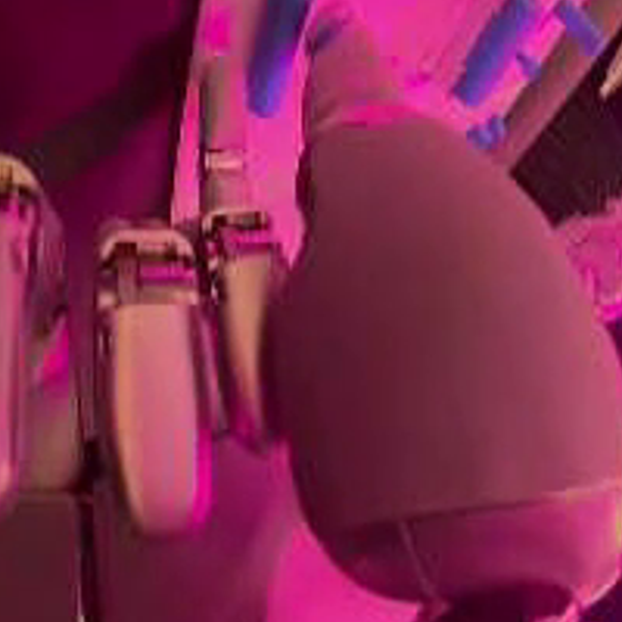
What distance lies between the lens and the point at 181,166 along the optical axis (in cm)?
15.2

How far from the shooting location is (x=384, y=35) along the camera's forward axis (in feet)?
0.528

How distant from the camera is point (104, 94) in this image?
4.36 inches

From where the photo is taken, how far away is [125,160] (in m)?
0.138

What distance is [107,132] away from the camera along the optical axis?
4.76 inches

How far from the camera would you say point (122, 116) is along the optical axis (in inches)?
4.80

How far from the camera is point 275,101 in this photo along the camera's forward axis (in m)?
0.128

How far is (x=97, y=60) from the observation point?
101 millimetres
